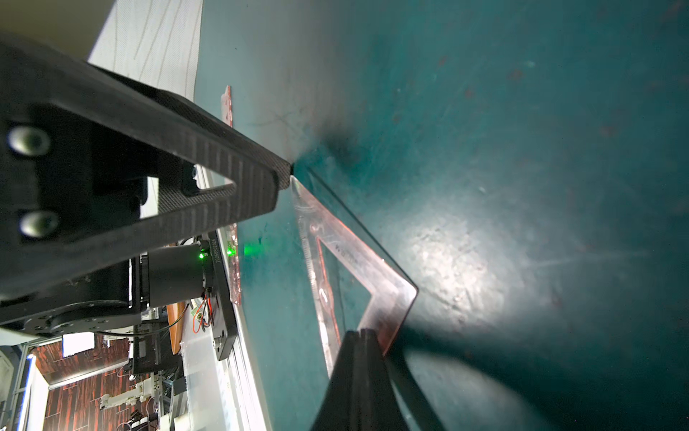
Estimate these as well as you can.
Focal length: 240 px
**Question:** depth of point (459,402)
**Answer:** Around 7.4 centimetres.

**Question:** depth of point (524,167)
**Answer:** Around 6.1 centimetres.

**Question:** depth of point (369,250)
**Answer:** Around 10.2 centimetres.

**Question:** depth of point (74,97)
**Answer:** Around 5.9 centimetres.

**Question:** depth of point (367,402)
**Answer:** Around 6.2 centimetres.

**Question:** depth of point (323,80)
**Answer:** Around 12.3 centimetres.

